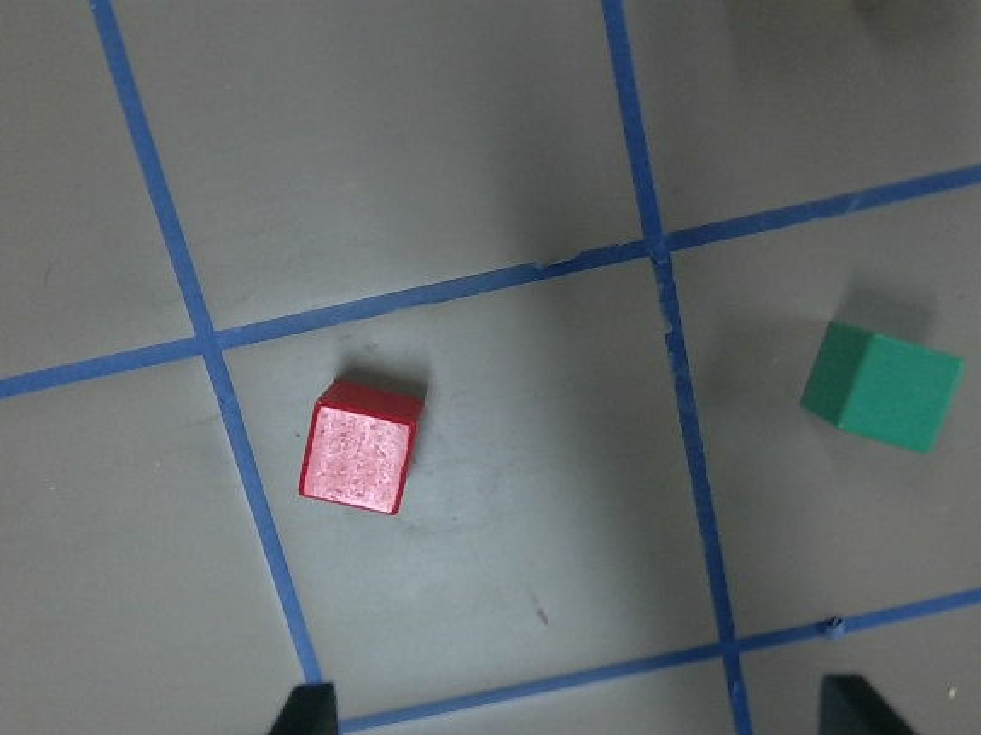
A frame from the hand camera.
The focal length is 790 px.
how far is the hand from the green cube at the finger tips
1. 14.3 centimetres
2. 55.0 centimetres
3. 28.1 centimetres
3

you need to point at the red block - up or down in your camera picture?
1. up
2. down
1

Question for the scene: gripper goes 10 centimetres ahead in its facing direction — is the red block still beyond it?
1. Yes
2. No
1

How far do I shift left or right to line up with the red block?
1. left by 8.6 centimetres
2. right by 8.6 centimetres
1

